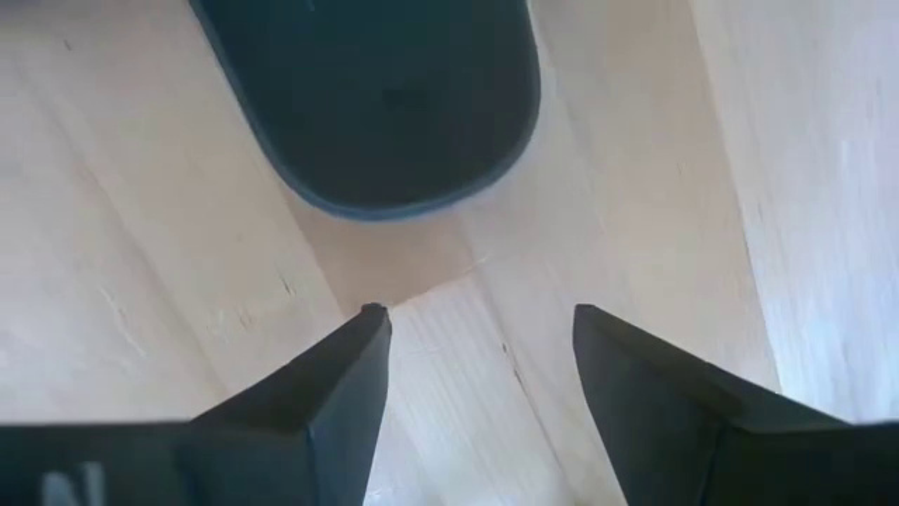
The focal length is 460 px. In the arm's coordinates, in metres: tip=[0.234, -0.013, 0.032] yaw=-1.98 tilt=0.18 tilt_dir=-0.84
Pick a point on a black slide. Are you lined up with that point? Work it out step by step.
Black slide: pixel (379, 104)
Spot straight below the gripper: (471, 282)
Error right in the image: about -0.030 m
Error up in the image: about 0.057 m
Image right, in the arm's axes = (cos(yaw), sin(yaw)) = (cos(-1.98), sin(-1.98)) = (-0.398, -0.917)
Image up, in the arm's axes = (-sin(yaw), cos(yaw)) = (0.917, -0.398)
Move = error right * image right + error up * image up = -0.030 * (-0.398, -0.917) + 0.057 * (0.917, -0.398) = (0.064, 0.005) m
New position = tip + move = (0.234, -0.013) + (0.064, 0.005) = (0.298, -0.008) m
Distance to move = sqrt(0.064^2 + 0.005^2) = 0.064 m
Lined up (within 0.02 m)? 0.064 >= 0.02, so no
